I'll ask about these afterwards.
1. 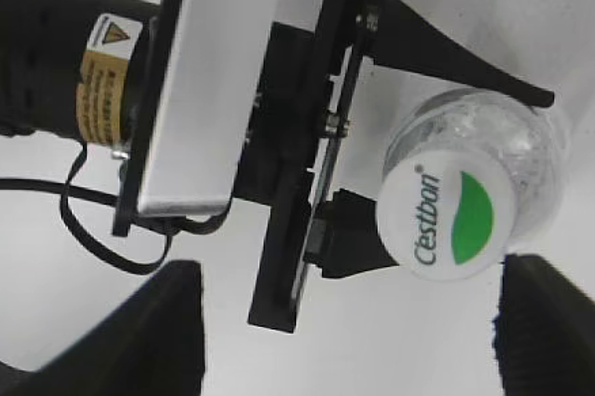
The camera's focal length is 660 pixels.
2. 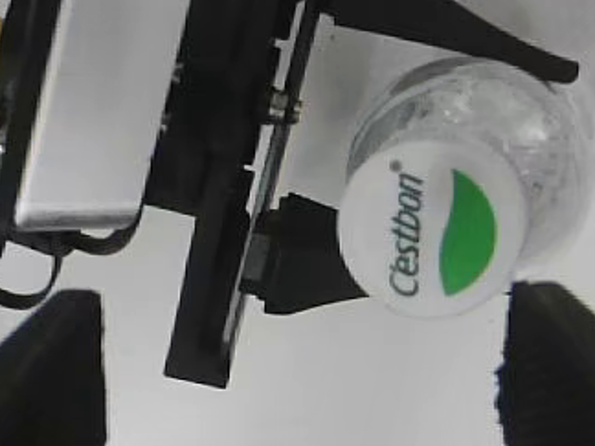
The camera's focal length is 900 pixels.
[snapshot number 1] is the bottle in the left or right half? right
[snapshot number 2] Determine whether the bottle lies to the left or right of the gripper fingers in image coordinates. right
